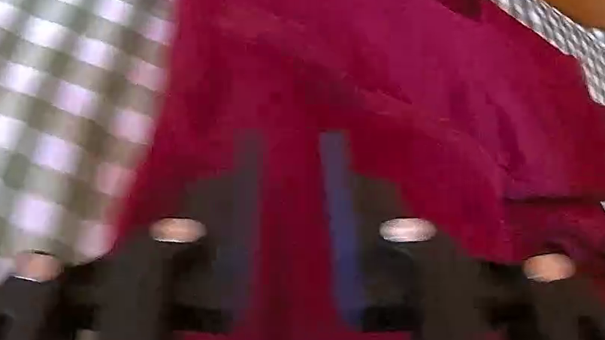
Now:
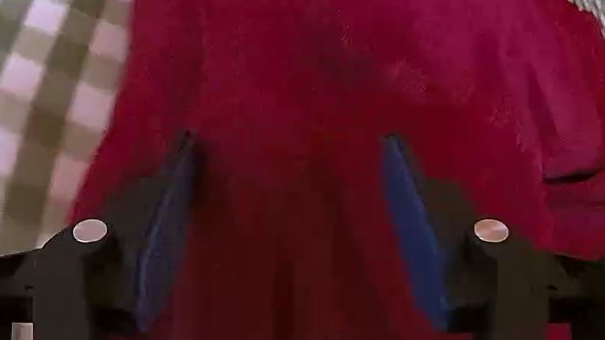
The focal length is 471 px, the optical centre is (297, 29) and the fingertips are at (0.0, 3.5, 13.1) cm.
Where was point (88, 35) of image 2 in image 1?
[126, 69]
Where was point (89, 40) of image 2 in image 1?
[126, 72]
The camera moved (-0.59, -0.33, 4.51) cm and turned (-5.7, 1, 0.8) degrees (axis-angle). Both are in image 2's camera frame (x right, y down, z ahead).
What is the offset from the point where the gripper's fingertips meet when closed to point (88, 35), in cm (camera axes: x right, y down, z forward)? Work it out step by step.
In image 1: (126, 69)
Lens distortion: too large to triangulate
Depth by eye ~ 16.0 cm
Right of the camera ~ -7.6 cm
Down from the camera ~ 0.2 cm
From the fingertips = (right, down, depth) - fingertips = (-7.6, 0.2, 16.0) - (0.0, 3.5, 13.1) = (-7.6, -3.3, 2.9) cm
Would closing now pinch that exact spot? no
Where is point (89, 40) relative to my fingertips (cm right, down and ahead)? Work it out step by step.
In image 1: (126, 72)
Lens distortion: too large to triangulate
Depth by eye ~ 16.0 cm
Right of the camera ~ -7.6 cm
Down from the camera ~ 0.4 cm
From the fingertips = (right, down, depth) - fingertips = (-7.6, 0.4, 16.0) - (0.0, 3.5, 13.1) = (-7.6, -3.1, 2.9) cm
Would closing now pinch that exact spot? no
